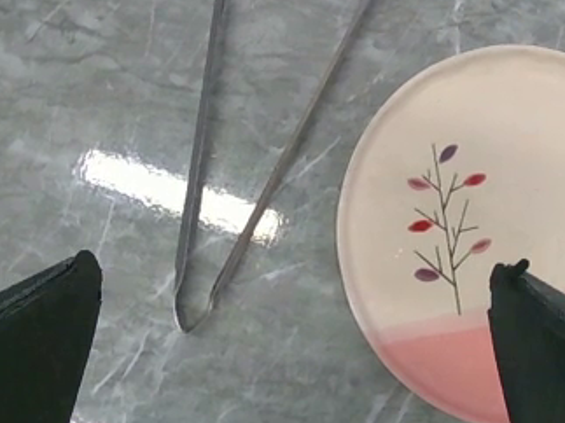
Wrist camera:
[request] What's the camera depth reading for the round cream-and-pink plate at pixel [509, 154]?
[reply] 379 mm
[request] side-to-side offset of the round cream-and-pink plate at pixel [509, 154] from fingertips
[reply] right 109 mm
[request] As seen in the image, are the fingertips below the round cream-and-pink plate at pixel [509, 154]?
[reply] yes
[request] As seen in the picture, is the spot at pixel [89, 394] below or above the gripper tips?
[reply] below
